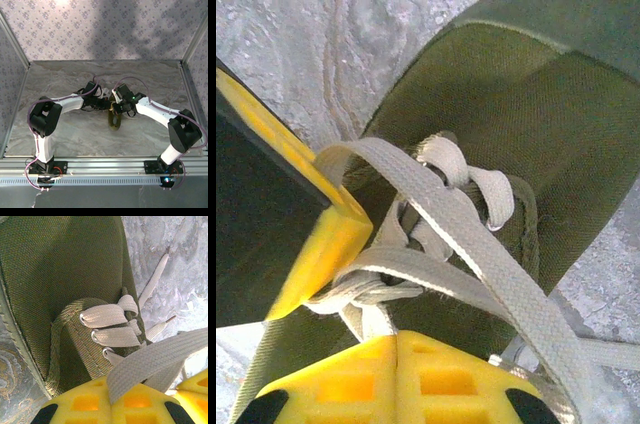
In the photo, the shoe at column 553, row 119 is found to the right of the gripper.
In the camera picture, the jaws need to travel toward the shoe at column 553, row 119 by going up.
The along-axis distance from the fingertips to the shoe at column 553, row 119 works out to 2.4 in.
